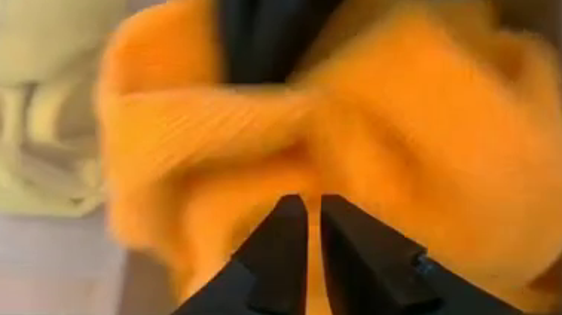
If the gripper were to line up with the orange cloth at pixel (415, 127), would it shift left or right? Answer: right
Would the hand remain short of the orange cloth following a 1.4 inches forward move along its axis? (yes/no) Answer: no
